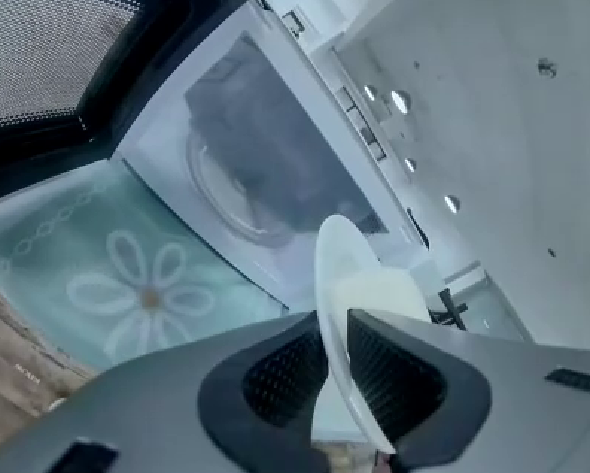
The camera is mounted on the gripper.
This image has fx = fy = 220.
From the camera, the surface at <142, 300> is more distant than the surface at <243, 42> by 47 mm.
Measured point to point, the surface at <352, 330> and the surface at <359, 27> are 4250 mm apart.
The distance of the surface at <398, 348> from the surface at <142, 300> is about 231 mm.
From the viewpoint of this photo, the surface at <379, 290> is 134 mm away.
